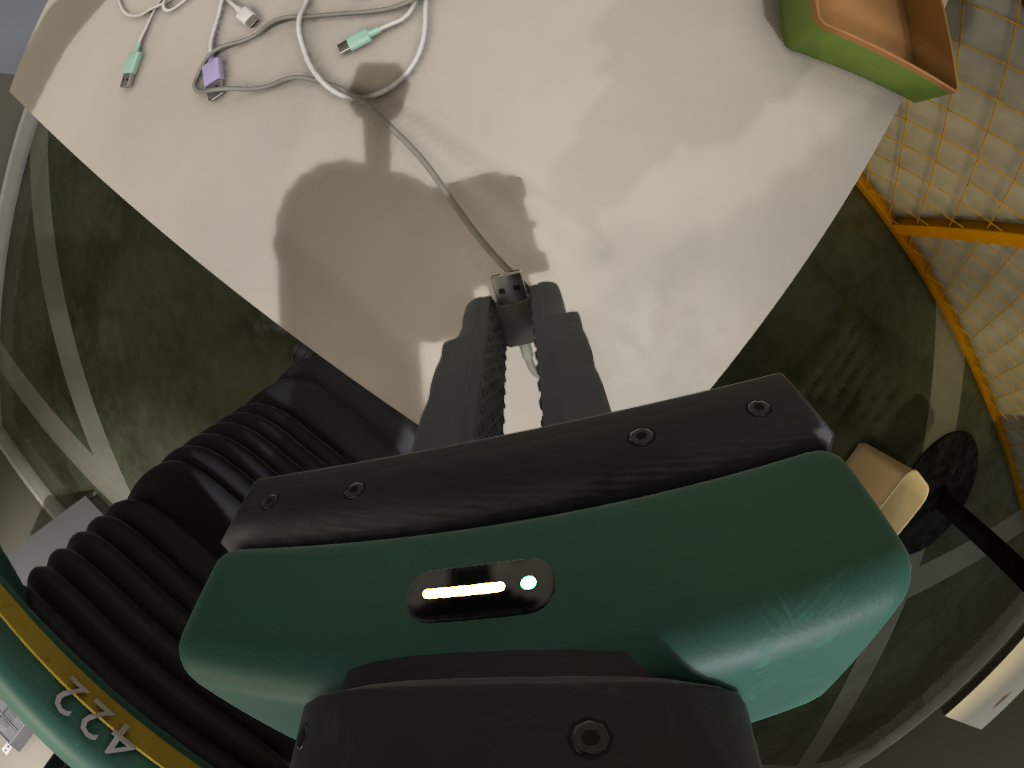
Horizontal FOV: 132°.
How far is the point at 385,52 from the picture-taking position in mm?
203

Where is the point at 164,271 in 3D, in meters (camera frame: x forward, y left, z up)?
(1.034, 1.055, 0.342)

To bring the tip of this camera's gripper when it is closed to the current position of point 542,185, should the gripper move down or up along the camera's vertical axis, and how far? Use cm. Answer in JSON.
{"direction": "up", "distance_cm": 7.9}

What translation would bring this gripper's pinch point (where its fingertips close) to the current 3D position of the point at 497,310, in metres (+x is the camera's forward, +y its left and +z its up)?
(-0.008, 0.008, 0.001)

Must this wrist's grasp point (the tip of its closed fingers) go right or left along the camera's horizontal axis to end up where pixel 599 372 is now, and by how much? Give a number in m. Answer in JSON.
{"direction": "right", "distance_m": 0.049}

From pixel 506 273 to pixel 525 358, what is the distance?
3.7 centimetres

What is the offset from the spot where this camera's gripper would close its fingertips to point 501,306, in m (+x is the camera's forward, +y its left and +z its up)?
(-0.009, 0.007, 0.002)

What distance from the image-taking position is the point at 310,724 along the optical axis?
0.116ft

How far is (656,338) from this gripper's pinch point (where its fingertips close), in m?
0.103

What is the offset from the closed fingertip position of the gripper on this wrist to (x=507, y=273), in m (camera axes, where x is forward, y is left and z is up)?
(-0.011, 0.004, 0.015)

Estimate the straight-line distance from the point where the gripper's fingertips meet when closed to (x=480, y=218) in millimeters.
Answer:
82

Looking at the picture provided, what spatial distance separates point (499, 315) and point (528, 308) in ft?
0.039

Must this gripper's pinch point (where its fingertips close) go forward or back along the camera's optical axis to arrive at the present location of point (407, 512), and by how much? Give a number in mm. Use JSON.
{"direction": "back", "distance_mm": 116}

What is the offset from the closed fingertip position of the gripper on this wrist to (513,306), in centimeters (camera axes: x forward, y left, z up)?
(-0.9, 0.2, 0.2)

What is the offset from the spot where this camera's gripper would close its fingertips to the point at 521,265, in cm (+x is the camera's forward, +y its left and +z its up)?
(5.6, -0.3, 3.7)

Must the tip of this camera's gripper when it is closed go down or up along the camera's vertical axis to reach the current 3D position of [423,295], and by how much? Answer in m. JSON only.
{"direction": "up", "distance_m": 0.022}

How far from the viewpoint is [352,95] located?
0.672 ft

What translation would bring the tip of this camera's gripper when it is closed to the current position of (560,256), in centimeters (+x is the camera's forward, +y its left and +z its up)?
(5.3, -2.4, 4.2)

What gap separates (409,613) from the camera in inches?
1.95
